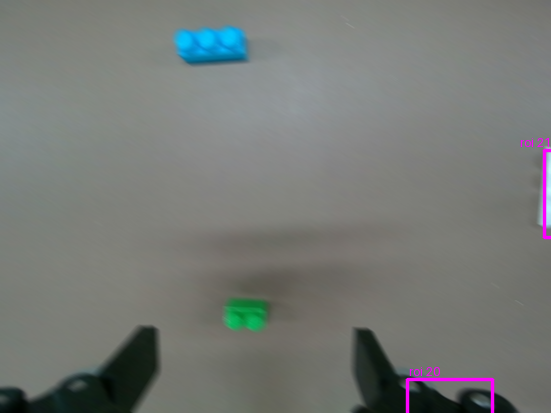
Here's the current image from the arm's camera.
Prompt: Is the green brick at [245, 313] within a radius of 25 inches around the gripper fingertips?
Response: Yes.

